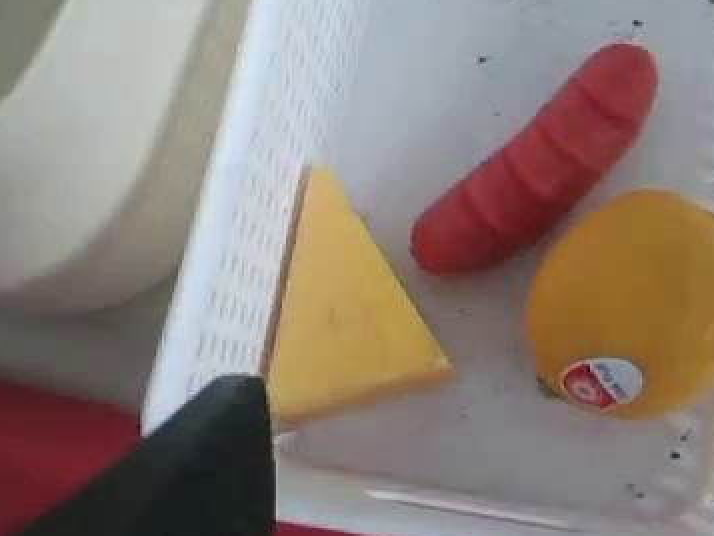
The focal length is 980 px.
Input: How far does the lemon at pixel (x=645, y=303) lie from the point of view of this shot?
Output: 24.5 cm.
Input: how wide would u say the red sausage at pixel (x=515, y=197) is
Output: 2.6 cm.
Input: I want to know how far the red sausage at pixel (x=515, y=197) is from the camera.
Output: 28.2 cm.
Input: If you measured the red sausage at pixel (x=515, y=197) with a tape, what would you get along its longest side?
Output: 9.1 cm.
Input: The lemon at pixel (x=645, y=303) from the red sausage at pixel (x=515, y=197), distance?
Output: 5.5 cm.
